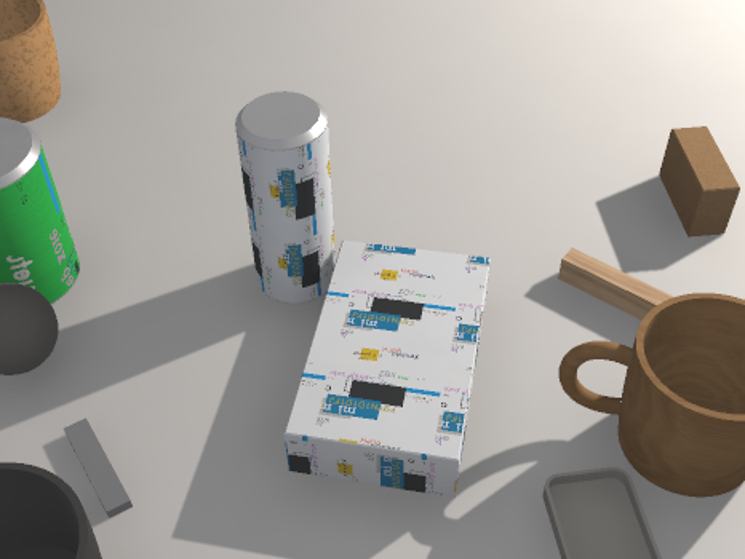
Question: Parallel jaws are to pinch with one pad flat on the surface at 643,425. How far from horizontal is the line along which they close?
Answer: approx. 3 degrees

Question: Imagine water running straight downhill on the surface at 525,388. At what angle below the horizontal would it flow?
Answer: approx. 0 degrees

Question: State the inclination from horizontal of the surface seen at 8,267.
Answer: approx. 90 degrees

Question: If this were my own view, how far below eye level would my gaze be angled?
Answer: approx. 46 degrees

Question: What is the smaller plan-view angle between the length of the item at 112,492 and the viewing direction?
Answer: approx. 32 degrees

